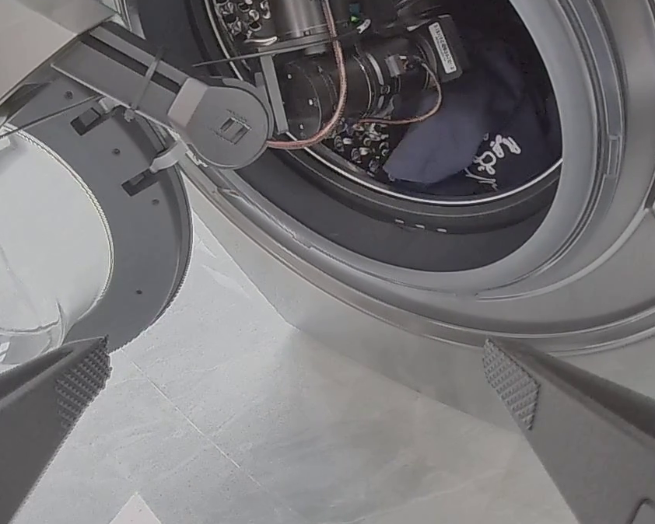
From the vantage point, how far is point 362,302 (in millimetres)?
392

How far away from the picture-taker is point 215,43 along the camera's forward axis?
307mm

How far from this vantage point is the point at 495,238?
0.853ft

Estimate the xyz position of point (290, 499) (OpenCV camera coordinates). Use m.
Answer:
(-0.044, 0.331, 0.544)

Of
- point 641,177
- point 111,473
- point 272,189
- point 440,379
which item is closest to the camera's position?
point 641,177

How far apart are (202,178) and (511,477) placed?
498mm

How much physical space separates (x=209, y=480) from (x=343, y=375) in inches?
10.29

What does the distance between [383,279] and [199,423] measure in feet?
1.614

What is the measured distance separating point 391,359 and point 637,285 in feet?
1.147

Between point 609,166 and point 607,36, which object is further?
point 609,166

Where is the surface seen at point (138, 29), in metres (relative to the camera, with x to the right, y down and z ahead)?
(-0.134, -0.158, 0.231)

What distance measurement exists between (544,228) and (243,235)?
323 mm

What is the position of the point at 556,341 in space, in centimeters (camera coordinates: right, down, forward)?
(15.1, 5.9, 26.1)

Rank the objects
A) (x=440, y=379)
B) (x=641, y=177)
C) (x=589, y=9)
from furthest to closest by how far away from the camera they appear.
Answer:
(x=440, y=379)
(x=641, y=177)
(x=589, y=9)

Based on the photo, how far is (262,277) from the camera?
1.810 feet

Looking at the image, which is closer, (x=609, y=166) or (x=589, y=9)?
(x=589, y=9)

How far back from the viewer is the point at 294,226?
1.194ft

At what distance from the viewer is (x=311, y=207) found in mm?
367

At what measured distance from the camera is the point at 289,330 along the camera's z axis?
0.723m

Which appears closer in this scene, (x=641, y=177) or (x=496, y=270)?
(x=641, y=177)

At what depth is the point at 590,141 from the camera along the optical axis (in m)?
0.131

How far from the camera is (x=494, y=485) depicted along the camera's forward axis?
0.464 metres

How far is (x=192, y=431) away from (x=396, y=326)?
0.457 metres
